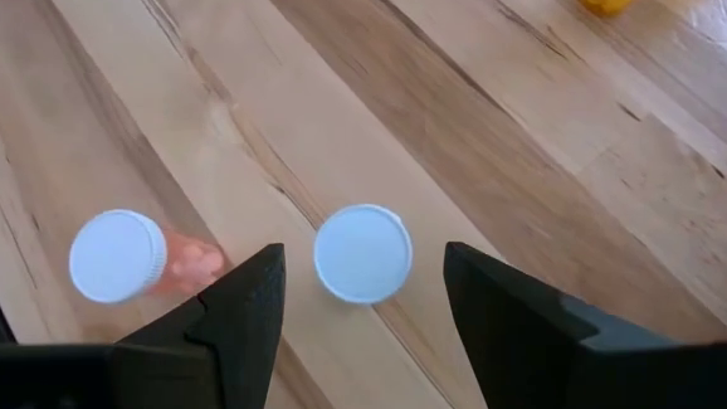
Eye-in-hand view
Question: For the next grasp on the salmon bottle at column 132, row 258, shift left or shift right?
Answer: Left.

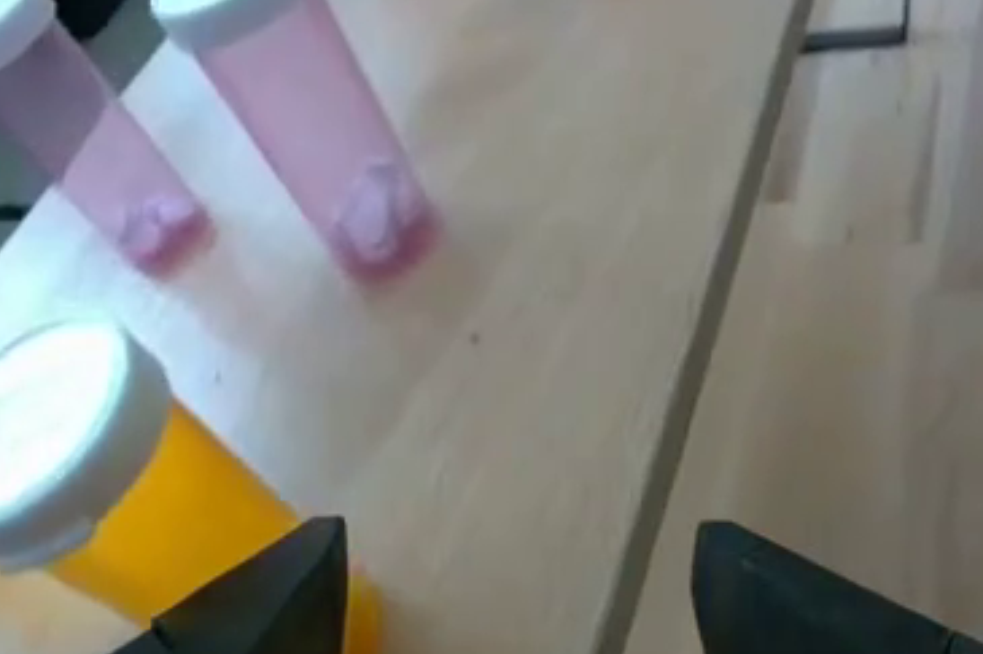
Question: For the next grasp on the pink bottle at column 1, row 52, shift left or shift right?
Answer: Left.

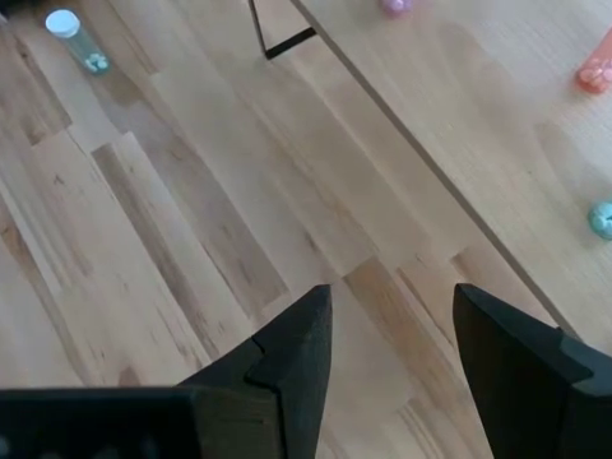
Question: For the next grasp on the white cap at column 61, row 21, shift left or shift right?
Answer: Left.

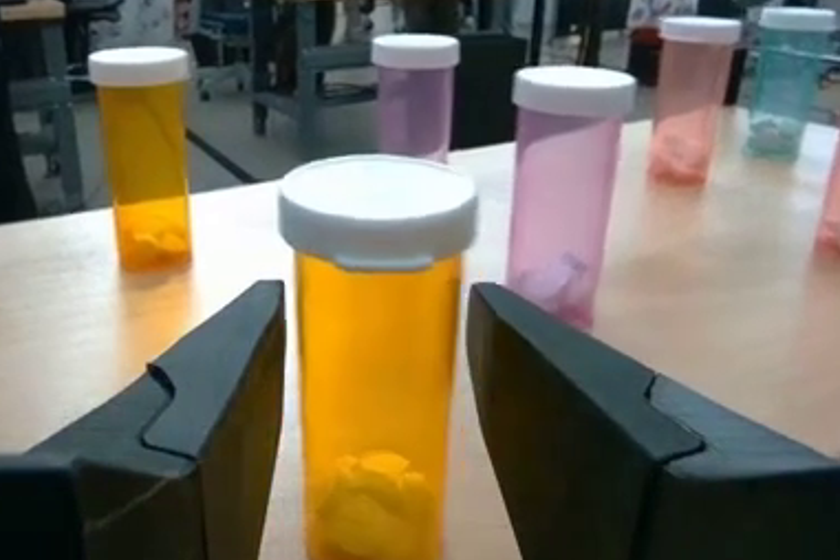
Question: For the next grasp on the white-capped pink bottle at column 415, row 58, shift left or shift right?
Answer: Right.

